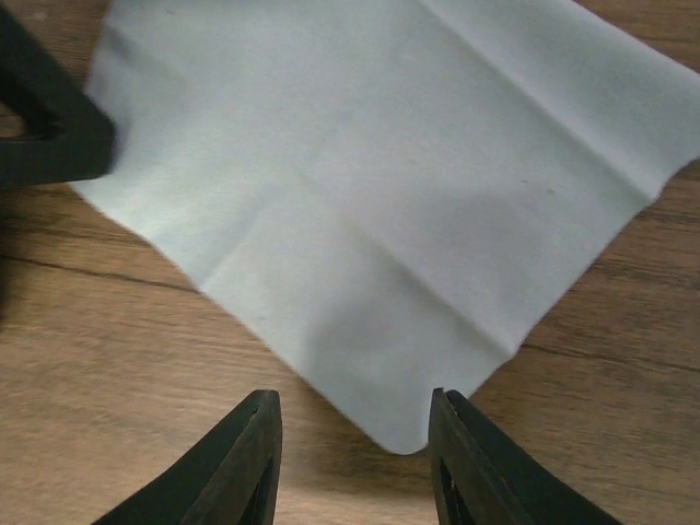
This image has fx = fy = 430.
distant one of pixel [25, 198], pixel [280, 452]: pixel [25, 198]
closer to camera (pixel [308, 53] vs pixel [266, 442]): pixel [266, 442]
measured depth of pixel [573, 208]: 4.0 inches
